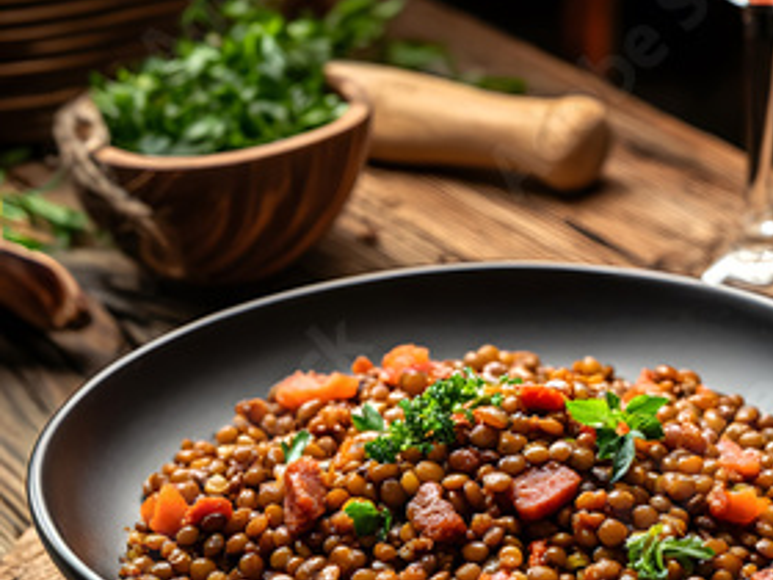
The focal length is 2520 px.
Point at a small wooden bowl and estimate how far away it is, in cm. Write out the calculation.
Location: (219, 194)
Opposite edges: (81, 200), (351, 189)
Apparent size = sqrt((351 - 81)^2 + (200 - 189)^2) = 270 px
Physical size: about 9.1 cm
Distance from the camera = focal length * physical size / apparent size = 2520 * 9.1 / 270 = 84.9 cm
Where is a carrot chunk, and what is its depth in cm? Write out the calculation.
Location: (316, 388)
Opposite edges: (274, 393), (357, 382)
Apparent size = sqrt((357 - 274)^2 + (393 - 382)^2) = 84 px
Physical size: about 2.5 cm
Distance from the camera = focal length * physical size / apparent size = 2520 * 2.5 / 84 = 75.0 cm
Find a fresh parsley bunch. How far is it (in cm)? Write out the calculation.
Location: (426, 415)
Opposite edges: (365, 448), (487, 385)
Apparent size = sqrt((487 - 365)^2 + (448 - 385)^2) = 137 px
Physical size: about 3.8 cm
Distance from the camera = focal length * physical size / apparent size = 2520 * 3.8 / 137 = 69.9 cm
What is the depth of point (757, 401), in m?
0.763
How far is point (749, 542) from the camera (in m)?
0.687
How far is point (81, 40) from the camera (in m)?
0.963
